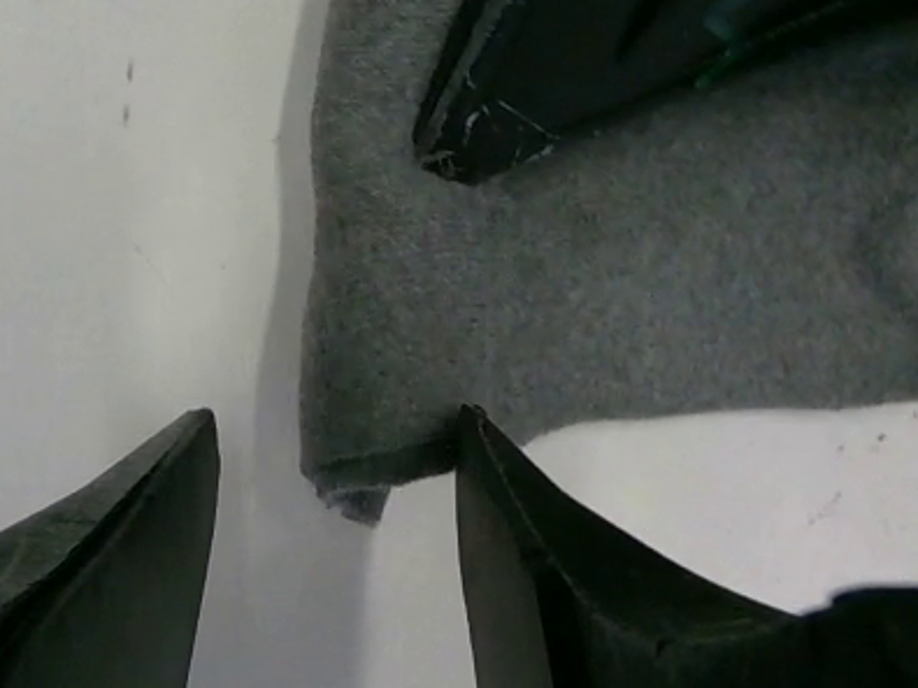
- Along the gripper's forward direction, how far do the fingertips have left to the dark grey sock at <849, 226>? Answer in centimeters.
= 5.8
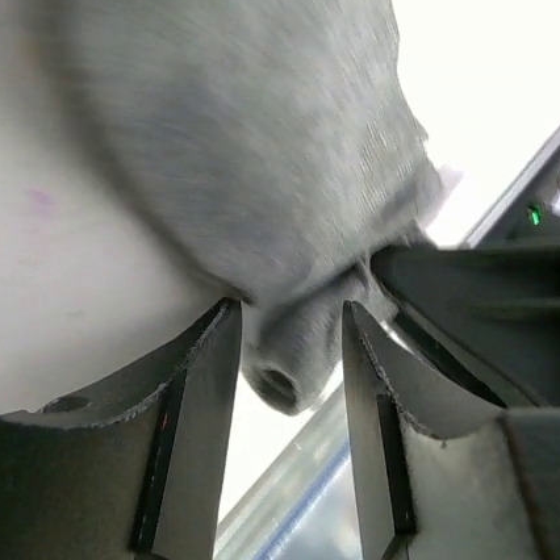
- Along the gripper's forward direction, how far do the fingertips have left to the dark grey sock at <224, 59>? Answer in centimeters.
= 1.4
